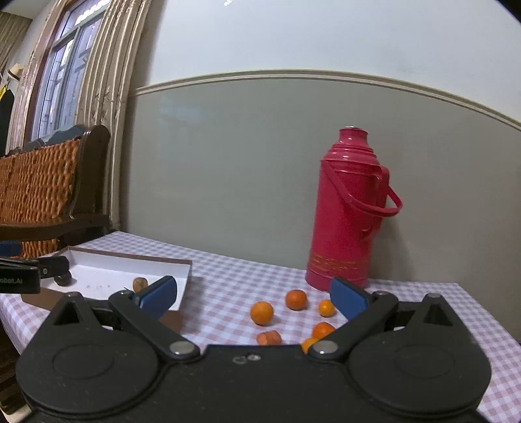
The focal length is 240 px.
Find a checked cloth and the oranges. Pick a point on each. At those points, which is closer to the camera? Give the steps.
Checked cloth: pixel (228, 280), depth ≈ 54.5 cm
Oranges: pixel (262, 313), depth ≈ 36.8 cm
Compare the depths: 36.8 < 54.5
Closer to the camera: oranges
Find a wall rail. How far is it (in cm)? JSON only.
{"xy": [293, 75], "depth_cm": 61.1}
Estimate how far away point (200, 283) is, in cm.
51.3
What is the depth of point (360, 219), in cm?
47.1
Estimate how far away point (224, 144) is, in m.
0.703
